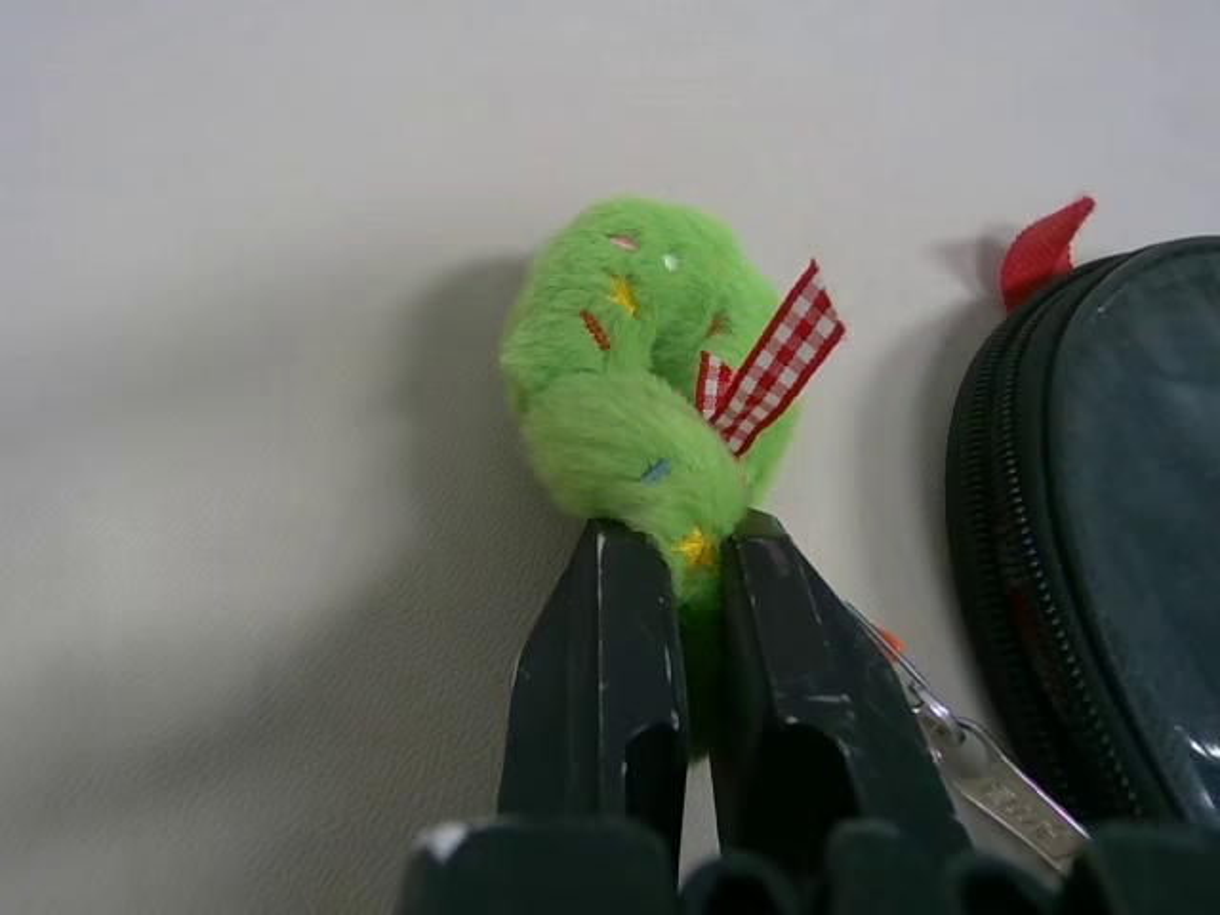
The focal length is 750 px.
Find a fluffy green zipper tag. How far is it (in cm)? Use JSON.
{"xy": [622, 384], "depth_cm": 9.6}
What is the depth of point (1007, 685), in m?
0.111
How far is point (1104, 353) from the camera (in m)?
0.140
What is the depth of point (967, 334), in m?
0.163
